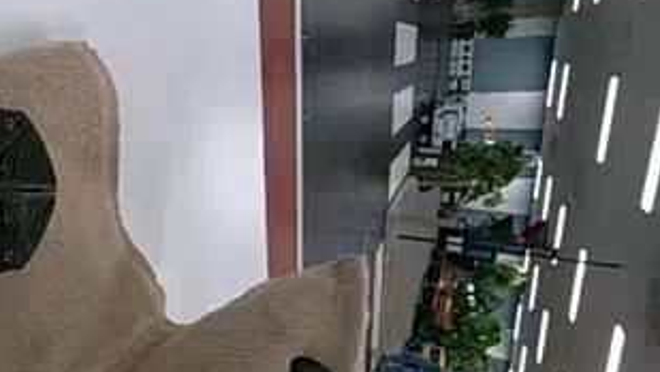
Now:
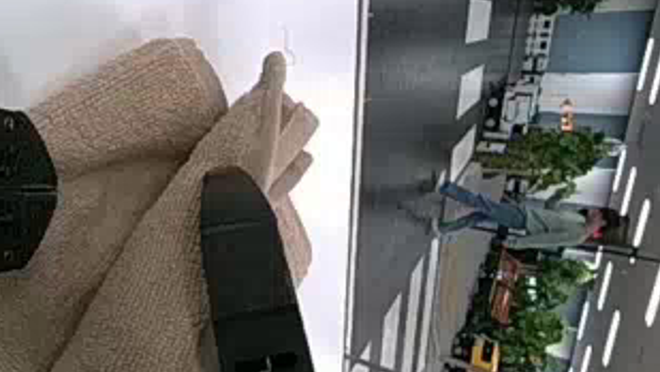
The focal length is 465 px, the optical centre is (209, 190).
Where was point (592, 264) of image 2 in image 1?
[521, 267]
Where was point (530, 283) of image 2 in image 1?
[469, 289]
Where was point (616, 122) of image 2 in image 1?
[531, 136]
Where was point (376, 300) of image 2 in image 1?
hidden
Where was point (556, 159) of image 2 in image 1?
[483, 171]
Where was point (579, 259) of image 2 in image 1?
[510, 264]
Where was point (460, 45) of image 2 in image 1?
[390, 67]
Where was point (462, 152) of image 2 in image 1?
[399, 167]
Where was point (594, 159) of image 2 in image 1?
[516, 170]
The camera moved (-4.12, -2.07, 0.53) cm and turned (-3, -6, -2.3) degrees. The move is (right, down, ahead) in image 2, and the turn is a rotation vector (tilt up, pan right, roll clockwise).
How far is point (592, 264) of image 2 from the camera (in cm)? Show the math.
Match in image 1: (521, 267)
Lens distortion: small
With the camera's turn undone = (521, 267) rotated by (3, 6, 2.3) degrees = (591, 262)
Shift in y = 262 - 264 = -2 px, too small to triangulate
Depth ≈ 1008.8 cm
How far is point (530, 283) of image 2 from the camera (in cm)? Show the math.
Match in image 1: (469, 289)
Lens distortion: small
With the camera's turn undone = (469, 289) rotated by (3, 6, 2.3) degrees = (530, 281)
Shift in y = 281 - 283 = -2 px, too small to triangulate
Depth ≈ 1044.6 cm
